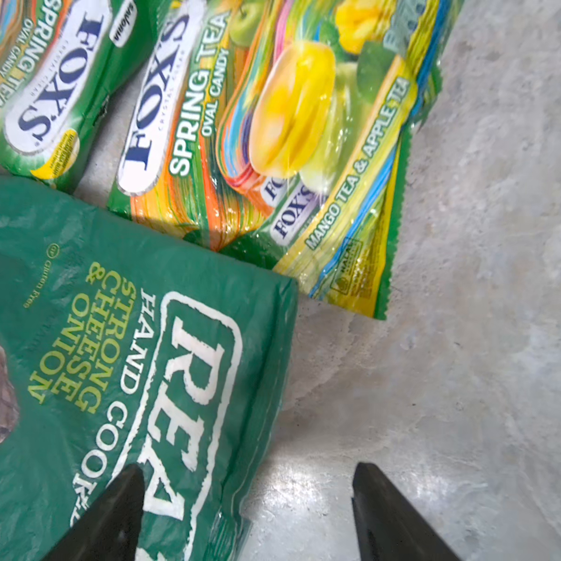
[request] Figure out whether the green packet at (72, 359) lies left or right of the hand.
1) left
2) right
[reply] 1)
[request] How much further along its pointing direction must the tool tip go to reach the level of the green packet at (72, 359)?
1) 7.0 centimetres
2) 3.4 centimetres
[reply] 1)
